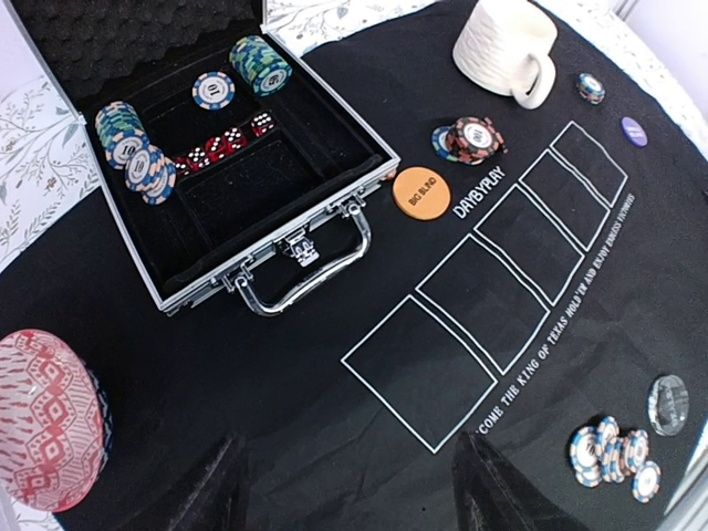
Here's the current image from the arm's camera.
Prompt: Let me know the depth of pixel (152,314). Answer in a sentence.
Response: Pixel (152,314) sits about 24.6 cm away.

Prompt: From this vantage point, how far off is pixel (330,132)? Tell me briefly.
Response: Maybe 30.3 cm.

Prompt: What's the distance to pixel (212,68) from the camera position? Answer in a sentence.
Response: I'd say 30.7 cm.

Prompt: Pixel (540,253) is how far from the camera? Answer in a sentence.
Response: Its depth is about 30.1 cm.

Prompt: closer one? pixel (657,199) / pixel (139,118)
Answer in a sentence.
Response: Pixel (139,118) is closest.

